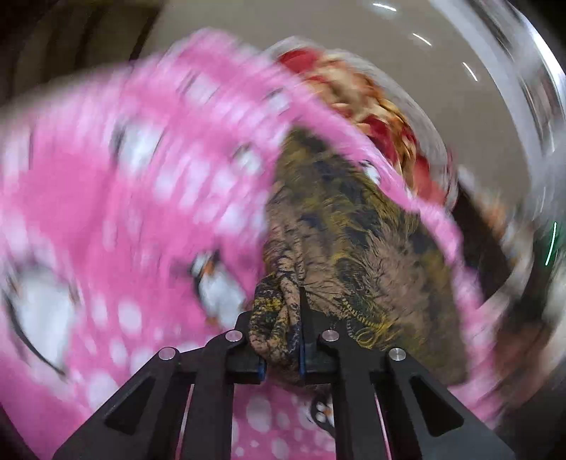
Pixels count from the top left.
Looking at this photo, what's the depth of the spot at (223, 222)? 152 mm
what depth is the spot at (247, 320) at 91 mm
does the spot at (451, 245) sit further than 800 mm away from the lens no
Estimate the distance between the camera and the spot at (303, 114). 278 mm
is the spot at (278, 422) behind the spot at (175, 86) depth-wise no
Find the depth of the spot at (236, 280). 133 mm
